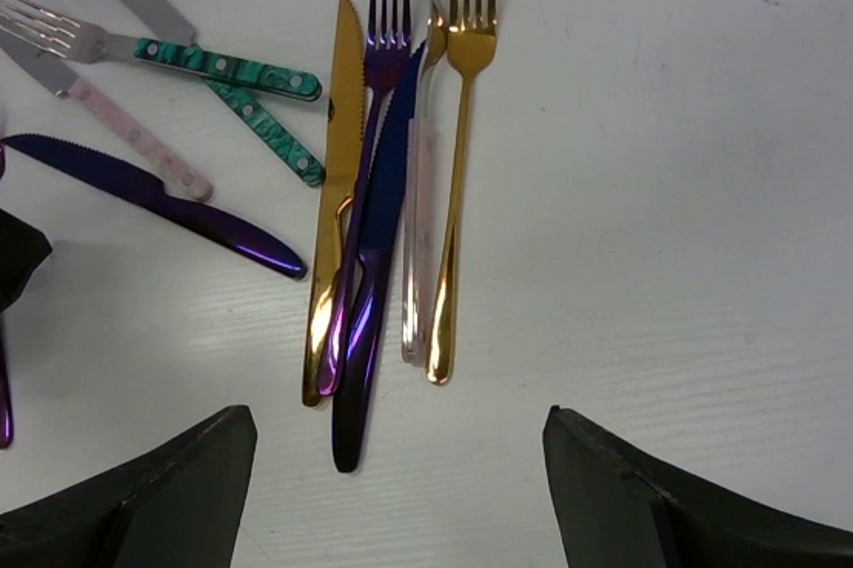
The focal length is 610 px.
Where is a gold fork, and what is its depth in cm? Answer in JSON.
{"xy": [473, 30], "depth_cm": 29.2}
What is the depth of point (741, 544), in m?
0.064
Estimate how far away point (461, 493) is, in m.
0.260
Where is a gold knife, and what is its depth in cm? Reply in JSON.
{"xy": [347, 96], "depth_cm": 30.2}
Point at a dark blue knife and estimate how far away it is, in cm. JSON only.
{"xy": [100, 170], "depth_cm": 33.1}
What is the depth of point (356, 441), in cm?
27.0
